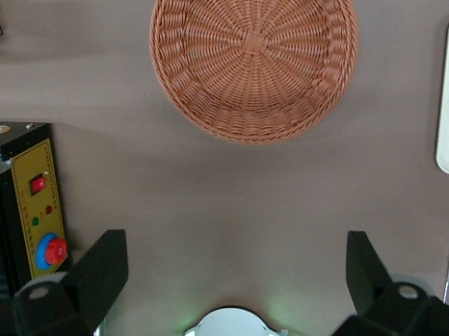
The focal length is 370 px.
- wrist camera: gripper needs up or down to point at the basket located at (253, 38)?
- Up
